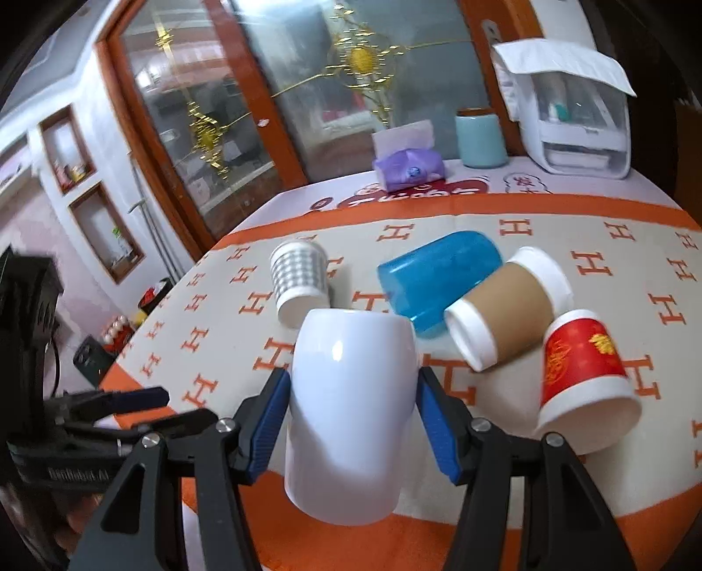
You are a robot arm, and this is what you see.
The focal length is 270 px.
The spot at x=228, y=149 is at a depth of 854mm.
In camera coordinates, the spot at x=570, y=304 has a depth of 139mm.
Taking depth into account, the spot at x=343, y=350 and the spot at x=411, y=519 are 126mm apart.
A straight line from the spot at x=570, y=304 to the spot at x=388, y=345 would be 142mm long.
